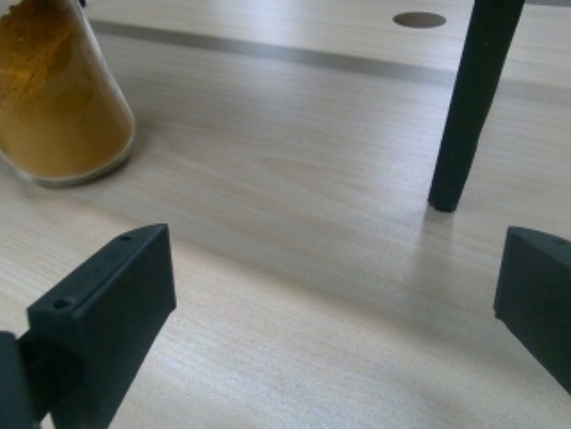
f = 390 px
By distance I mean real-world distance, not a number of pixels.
What's the as-the-crow-flies distance from the spot at pixel (77, 52) to the spot at pixel (273, 340)? A rough figure will do.
16 centimetres.
Length of the straight line joining the spot at pixel (190, 242) and the spot at pixel (368, 245)? A rough figure will do.
8 centimetres.
Find the distance between the spot at pixel (238, 242) and the camera. A rough figure will do.
17 centimetres.
